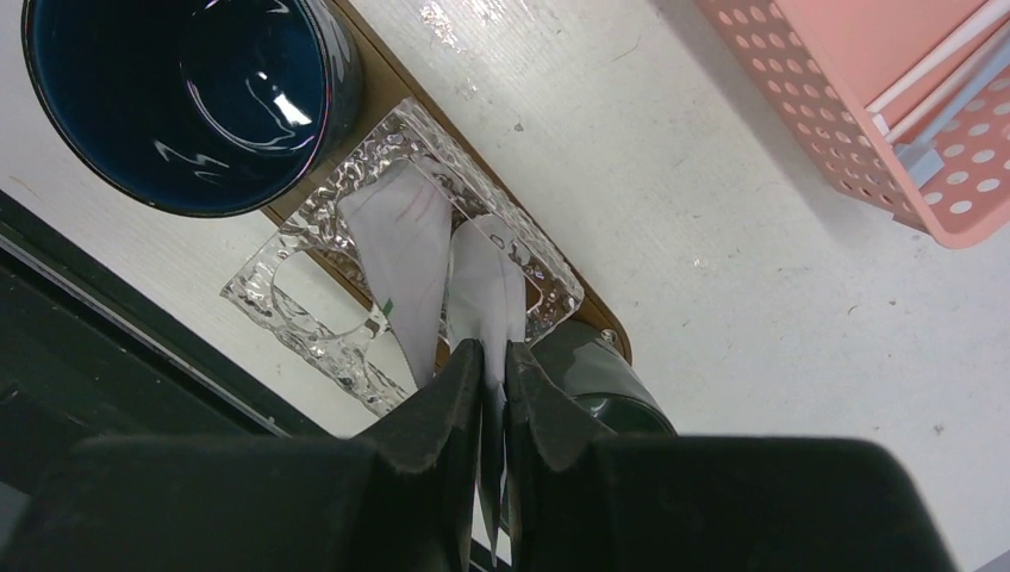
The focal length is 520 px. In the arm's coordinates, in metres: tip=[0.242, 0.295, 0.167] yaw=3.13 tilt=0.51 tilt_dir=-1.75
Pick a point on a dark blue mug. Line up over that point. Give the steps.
Dark blue mug: at (198, 92)
Going straight down, the gripper lands at: (469, 215)
Error right in the image ≈ -0.121 m
Error up in the image ≈ 0.068 m
Image right, in the arm's axes = (cos(yaw), sin(yaw)) = (cos(3.13), sin(3.13)) = (-1.000, 0.012)
Image up, in the arm's axes = (-sin(yaw), cos(yaw)) = (-0.012, -1.000)
Move = error right × image right + error up × image up = -0.121 × (-1.000, 0.012) + 0.068 × (-0.012, -1.000) = (0.120, -0.069) m
New position = tip + move = (0.242, 0.295) + (0.120, -0.069) = (0.362, 0.226) m
Length of the move = √(0.120² + (-0.069)²) = 0.138 m
Lined up to begin with (within 0.02 m)? 0.138 ≥ 0.02, so no
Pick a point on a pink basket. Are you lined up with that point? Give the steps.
Pink basket: at (777, 32)
Going straight down, the gripper lands at: (469, 215)
Error right in the image ≈ 0.131 m
Error up in the image ≈ 0.094 m
Image right, in the arm's axes = (cos(yaw), sin(yaw)) = (cos(3.13), sin(3.13)) = (-1.000, 0.012)
Image up, in the arm's axes = (-sin(yaw), cos(yaw)) = (-0.012, -1.000)
Move = error right × image right + error up × image up = 0.131 × (-1.000, 0.012) + 0.094 × (-0.012, -1.000) = (-0.132, -0.092) m
New position = tip + move = (0.242, 0.295) + (-0.132, -0.092) = (0.110, 0.203) m
Length of the move = √((-0.132)² + (-0.092)²) = 0.161 m
Lined up (within 0.02 m)? 0.161 ≥ 0.02, so no
